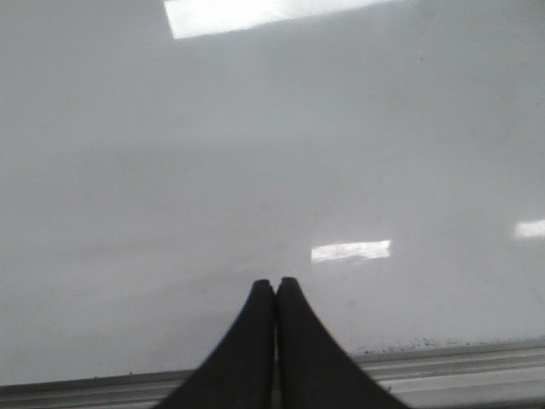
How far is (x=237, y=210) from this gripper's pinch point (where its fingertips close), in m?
0.075

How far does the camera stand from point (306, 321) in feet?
0.297

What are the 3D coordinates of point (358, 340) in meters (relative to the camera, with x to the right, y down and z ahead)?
(0.036, 0.064, 0.185)

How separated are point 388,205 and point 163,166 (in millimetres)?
101

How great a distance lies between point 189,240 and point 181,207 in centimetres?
1.5

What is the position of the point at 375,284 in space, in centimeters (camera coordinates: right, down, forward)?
(4.4, 3.9, 18.5)

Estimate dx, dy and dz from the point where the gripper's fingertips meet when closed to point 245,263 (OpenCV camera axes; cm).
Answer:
(-1.4, -0.2, 6.8)

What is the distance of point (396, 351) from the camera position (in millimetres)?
186

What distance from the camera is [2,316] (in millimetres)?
183

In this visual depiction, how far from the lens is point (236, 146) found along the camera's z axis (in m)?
0.184

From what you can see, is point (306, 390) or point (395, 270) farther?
point (395, 270)

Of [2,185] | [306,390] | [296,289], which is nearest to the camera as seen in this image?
[306,390]

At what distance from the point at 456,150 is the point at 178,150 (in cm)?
12.2

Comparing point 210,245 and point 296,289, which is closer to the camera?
point 296,289

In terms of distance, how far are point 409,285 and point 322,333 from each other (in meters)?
0.115

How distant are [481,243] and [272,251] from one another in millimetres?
92

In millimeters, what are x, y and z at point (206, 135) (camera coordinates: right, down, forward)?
(-31, -26, 183)

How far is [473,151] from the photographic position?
0.600 ft

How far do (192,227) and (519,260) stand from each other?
144 mm

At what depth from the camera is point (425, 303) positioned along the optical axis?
0.608 feet

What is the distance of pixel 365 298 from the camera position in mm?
185

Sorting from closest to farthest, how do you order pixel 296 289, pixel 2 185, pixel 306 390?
pixel 306 390
pixel 296 289
pixel 2 185

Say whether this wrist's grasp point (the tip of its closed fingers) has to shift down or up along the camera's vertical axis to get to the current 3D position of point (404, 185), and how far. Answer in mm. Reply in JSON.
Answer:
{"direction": "up", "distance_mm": 36}

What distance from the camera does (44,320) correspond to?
0.602 ft

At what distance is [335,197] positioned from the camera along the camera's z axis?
0.606ft

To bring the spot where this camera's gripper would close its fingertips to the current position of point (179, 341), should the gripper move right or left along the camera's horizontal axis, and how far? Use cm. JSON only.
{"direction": "left", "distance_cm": 4.3}
